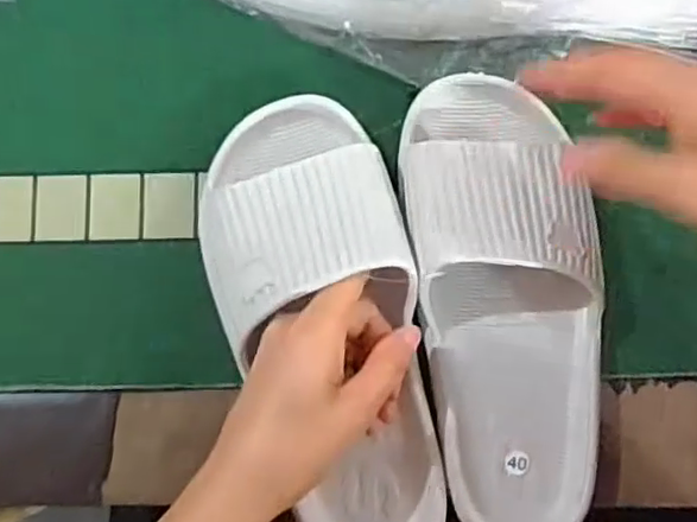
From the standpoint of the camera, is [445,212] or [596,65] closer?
[596,65]

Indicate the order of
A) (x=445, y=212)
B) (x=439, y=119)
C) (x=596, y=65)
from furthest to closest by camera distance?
(x=439, y=119)
(x=445, y=212)
(x=596, y=65)

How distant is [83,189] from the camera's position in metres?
0.434

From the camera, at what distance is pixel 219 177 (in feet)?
1.336

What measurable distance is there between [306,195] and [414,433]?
0.137 m

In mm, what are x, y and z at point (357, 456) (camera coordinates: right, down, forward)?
(6, 104, 381)

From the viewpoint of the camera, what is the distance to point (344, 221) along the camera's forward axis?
0.364 metres

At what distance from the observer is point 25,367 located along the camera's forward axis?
1.356 feet

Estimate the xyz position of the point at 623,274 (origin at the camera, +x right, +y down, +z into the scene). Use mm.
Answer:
(157, 8, 408)

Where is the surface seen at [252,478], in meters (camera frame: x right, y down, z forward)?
(-0.042, 0.097, 0.319)

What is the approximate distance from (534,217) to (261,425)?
17.0cm

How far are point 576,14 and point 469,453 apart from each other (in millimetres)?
256

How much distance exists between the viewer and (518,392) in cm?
38.7

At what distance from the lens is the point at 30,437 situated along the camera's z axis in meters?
0.405

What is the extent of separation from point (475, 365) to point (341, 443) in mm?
96

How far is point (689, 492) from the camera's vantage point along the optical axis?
1.277 ft

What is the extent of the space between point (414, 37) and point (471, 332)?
17.3 centimetres

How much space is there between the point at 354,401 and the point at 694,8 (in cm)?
29.8

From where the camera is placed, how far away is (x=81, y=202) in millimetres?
432

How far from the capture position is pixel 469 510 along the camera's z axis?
377mm

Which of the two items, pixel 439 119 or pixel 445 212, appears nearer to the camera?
pixel 445 212

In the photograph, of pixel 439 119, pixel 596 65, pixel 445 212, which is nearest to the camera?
pixel 596 65

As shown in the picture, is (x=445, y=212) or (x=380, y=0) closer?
(x=445, y=212)
